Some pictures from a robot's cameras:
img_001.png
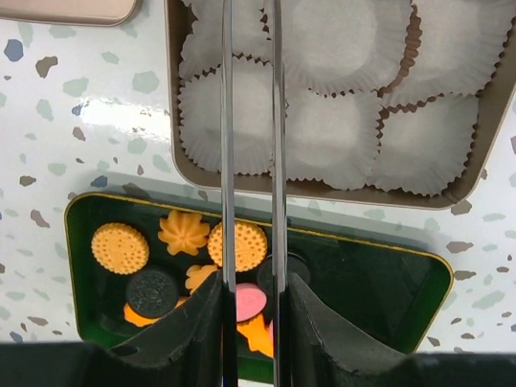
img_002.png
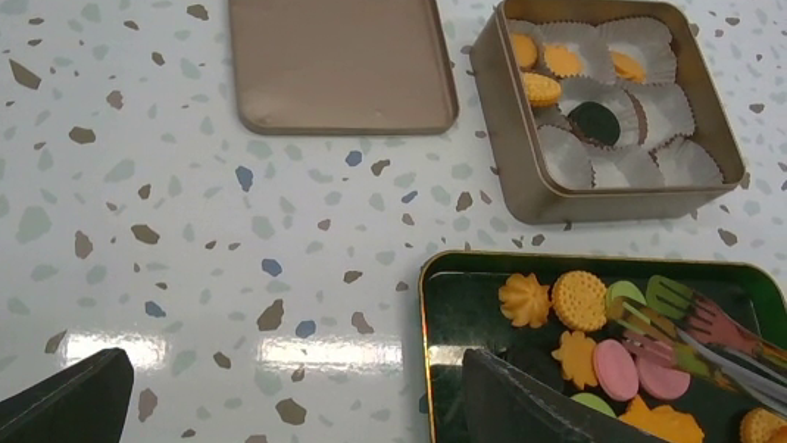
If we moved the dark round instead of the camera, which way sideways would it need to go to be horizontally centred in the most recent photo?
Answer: left
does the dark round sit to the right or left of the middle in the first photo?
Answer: left
